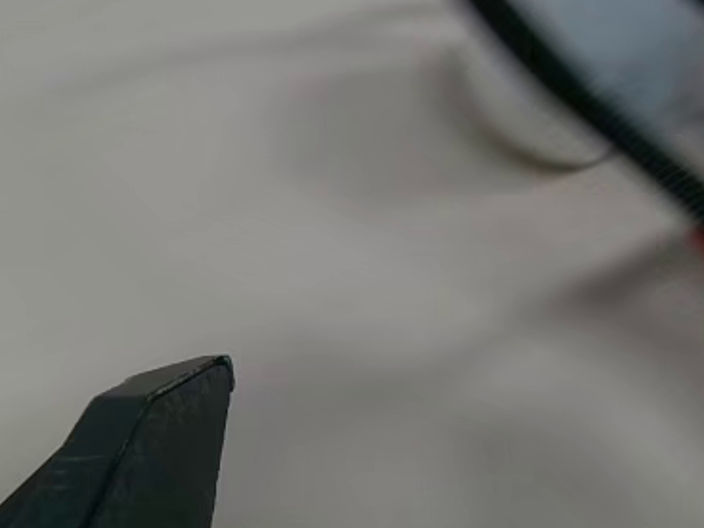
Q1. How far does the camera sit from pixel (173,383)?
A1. Maybe 0.085 m.

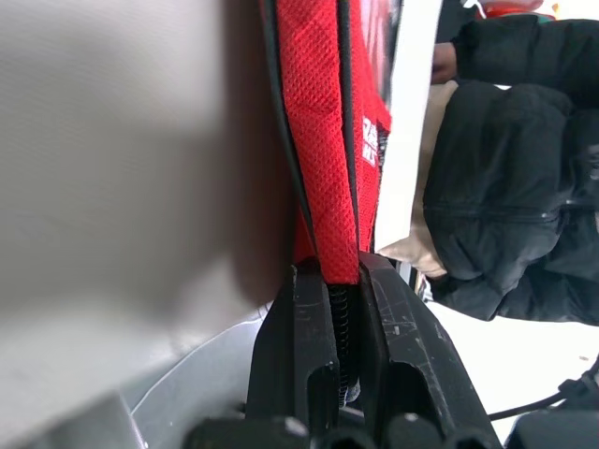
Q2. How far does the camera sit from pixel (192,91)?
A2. Maybe 0.086 m.

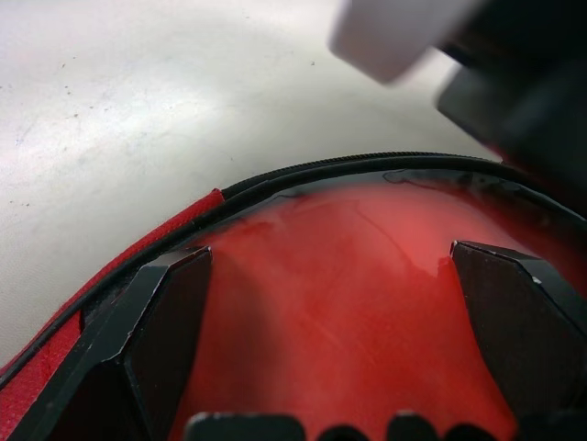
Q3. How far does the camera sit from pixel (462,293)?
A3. Maybe 0.097 m.

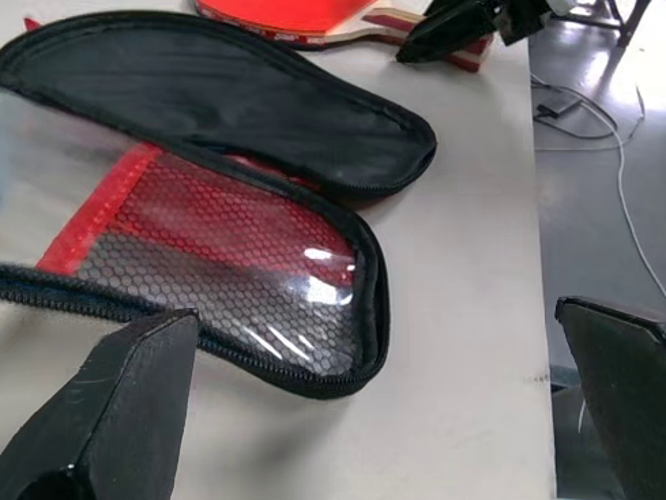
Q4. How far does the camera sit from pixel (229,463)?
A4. Maybe 0.161 m.

